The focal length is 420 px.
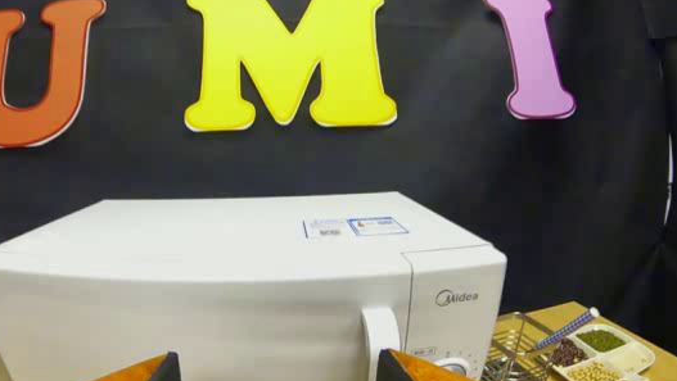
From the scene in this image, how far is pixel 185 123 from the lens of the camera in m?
0.623

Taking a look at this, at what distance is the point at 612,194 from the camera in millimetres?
783

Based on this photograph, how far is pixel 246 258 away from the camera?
0.925ft

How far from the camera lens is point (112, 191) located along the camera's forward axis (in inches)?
23.82

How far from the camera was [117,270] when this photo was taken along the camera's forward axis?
0.790 ft

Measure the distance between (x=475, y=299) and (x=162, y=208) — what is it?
0.371 meters

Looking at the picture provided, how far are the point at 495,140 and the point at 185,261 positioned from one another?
0.612 meters

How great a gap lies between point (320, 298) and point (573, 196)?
718 millimetres

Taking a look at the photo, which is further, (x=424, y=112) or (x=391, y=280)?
(x=424, y=112)

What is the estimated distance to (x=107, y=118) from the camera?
0.589 m

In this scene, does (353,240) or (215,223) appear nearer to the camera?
(353,240)

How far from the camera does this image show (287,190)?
0.665 meters

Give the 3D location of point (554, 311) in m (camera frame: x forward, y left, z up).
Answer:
(0.648, -0.399, -0.249)

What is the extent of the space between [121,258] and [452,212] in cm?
57.6

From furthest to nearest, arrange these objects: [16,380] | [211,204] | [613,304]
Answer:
1. [613,304]
2. [211,204]
3. [16,380]

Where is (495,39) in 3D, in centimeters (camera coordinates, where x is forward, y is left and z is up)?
(68.9, -30.4, 31.9)

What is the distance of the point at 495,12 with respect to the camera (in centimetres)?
68.8
